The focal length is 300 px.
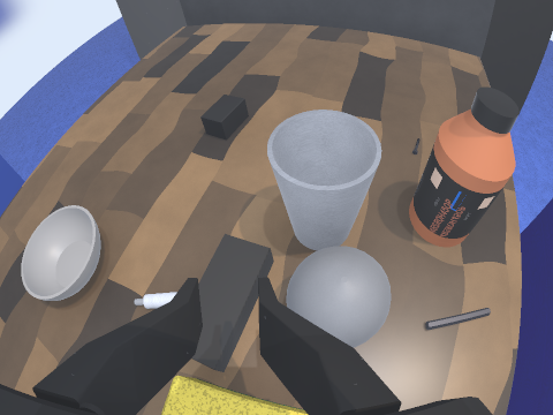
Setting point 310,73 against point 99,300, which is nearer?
point 99,300

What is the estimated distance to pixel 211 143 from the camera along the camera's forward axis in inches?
12.82

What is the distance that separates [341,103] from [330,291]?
260 mm

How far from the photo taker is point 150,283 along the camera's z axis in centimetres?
23.6

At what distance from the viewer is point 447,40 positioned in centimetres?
43.2

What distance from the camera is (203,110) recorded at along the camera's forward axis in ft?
1.198

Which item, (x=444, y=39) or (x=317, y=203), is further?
(x=444, y=39)

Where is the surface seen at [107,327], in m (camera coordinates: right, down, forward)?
(-0.143, 0.104, 0.214)

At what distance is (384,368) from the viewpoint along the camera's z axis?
0.593ft

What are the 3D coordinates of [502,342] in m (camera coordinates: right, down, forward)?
(0.179, 0.105, 0.172)

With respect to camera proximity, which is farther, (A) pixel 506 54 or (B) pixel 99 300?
(A) pixel 506 54

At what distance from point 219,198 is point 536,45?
217.6 cm

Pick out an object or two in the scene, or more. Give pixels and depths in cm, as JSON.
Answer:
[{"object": "plug", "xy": [154, 300], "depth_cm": 21.4}, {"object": "bowl", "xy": [61, 254], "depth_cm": 25.6}, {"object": "bottle", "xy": [466, 170], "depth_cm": 16.0}, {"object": "ball", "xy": [341, 293], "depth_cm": 15.1}, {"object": "cup", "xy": [323, 161], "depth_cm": 22.6}, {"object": "block", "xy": [229, 297], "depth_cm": 19.8}]

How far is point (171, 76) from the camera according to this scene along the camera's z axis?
0.434 metres

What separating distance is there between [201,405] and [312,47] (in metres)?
0.484

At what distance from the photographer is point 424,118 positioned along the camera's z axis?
31.7 centimetres

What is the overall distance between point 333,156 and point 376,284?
10.3 centimetres

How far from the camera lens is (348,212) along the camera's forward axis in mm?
186
